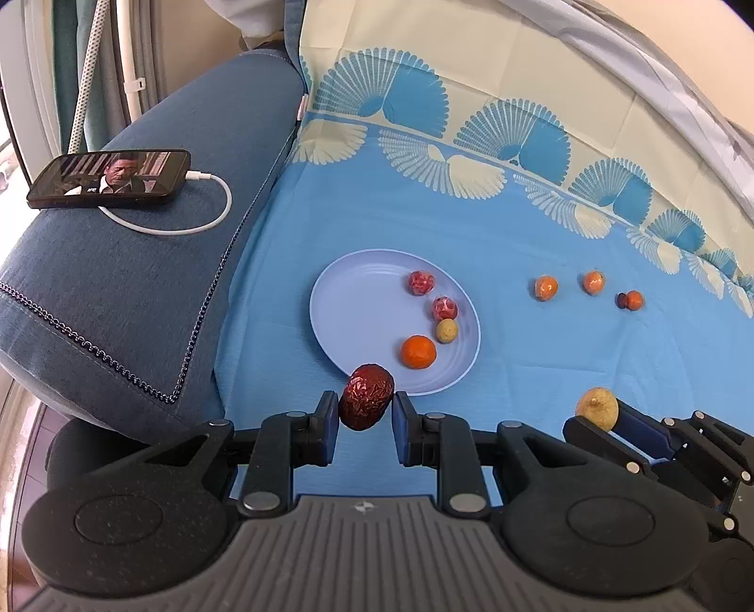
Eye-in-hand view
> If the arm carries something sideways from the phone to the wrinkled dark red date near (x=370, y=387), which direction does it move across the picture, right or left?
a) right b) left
a
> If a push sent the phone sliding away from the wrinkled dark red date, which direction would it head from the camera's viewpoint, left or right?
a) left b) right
a
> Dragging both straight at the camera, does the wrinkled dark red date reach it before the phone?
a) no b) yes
b
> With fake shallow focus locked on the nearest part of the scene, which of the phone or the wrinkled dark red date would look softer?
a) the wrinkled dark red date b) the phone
b
